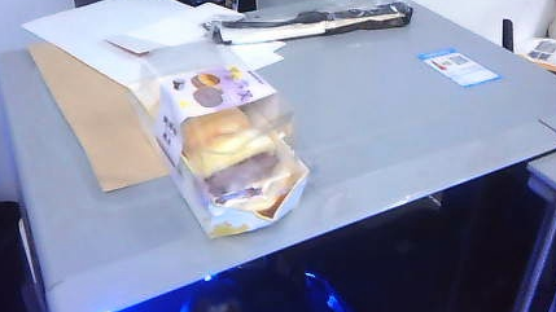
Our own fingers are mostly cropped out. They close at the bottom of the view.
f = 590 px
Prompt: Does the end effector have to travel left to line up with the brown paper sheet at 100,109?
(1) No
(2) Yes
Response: 2

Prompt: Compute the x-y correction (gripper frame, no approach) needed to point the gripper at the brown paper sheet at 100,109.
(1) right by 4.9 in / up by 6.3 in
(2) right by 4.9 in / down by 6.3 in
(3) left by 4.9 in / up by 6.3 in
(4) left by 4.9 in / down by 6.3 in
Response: 4

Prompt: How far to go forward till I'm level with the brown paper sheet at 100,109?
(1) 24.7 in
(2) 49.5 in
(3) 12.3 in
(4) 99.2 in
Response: 3

